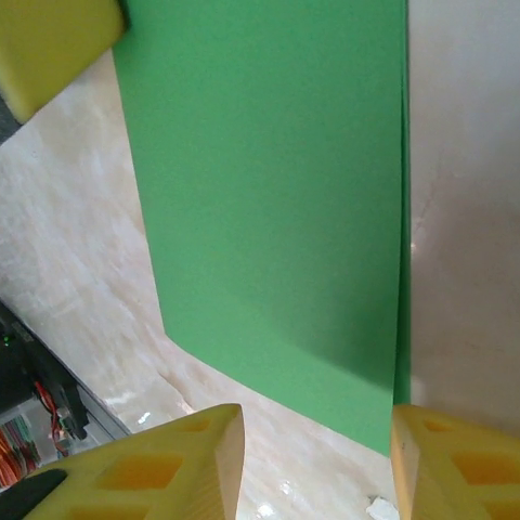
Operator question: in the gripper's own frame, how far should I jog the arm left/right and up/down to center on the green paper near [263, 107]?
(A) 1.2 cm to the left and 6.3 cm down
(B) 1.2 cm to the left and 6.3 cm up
B
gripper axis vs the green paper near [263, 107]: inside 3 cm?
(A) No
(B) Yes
A
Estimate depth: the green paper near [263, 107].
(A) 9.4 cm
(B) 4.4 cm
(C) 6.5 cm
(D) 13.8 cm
A
